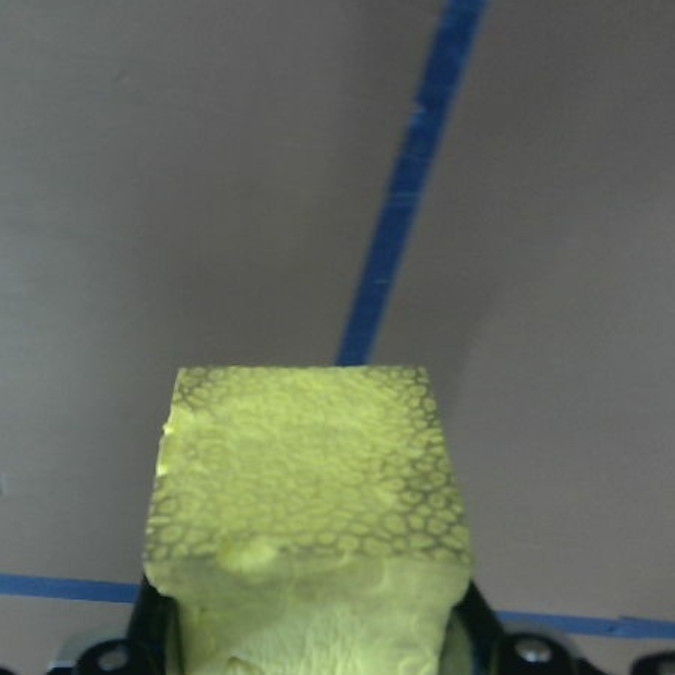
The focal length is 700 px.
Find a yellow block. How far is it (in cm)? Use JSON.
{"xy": [308, 500], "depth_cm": 13.0}
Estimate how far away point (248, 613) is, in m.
0.123
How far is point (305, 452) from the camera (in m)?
0.140
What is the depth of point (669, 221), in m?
0.197
